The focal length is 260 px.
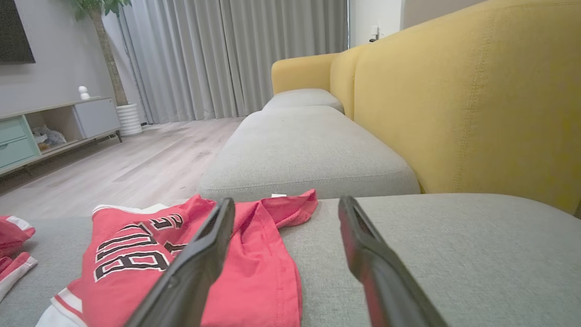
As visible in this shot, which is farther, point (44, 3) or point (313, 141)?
point (44, 3)

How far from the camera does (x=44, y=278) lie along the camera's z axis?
0.272m

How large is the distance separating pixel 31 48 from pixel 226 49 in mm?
1970

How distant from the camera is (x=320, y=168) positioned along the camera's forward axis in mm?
623

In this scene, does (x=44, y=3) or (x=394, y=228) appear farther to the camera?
(x=44, y=3)

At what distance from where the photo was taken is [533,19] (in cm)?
43.8

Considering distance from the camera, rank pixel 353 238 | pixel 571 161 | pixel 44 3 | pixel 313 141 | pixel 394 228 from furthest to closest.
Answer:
pixel 44 3
pixel 313 141
pixel 571 161
pixel 394 228
pixel 353 238

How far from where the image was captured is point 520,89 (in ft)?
1.506

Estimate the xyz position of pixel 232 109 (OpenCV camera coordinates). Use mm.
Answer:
(-826, -750, 3677)

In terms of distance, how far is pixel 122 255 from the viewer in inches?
8.81

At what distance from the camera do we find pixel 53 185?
167.0 centimetres

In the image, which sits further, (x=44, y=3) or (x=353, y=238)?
(x=44, y=3)

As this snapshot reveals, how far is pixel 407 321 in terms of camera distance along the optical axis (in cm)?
5.6

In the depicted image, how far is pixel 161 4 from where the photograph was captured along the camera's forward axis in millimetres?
3278

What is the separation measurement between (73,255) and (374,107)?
1055mm

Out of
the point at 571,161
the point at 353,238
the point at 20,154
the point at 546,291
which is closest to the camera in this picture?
the point at 353,238

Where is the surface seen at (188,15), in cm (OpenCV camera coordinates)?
(-128.7, -185.7, 331.3)

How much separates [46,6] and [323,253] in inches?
137.87

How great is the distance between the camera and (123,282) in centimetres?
19.4

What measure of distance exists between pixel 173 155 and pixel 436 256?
2159mm

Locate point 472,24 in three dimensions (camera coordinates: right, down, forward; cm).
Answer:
(34.2, -26.1, 50.0)

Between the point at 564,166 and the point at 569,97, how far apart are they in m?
0.136

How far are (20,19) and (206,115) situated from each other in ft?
6.662
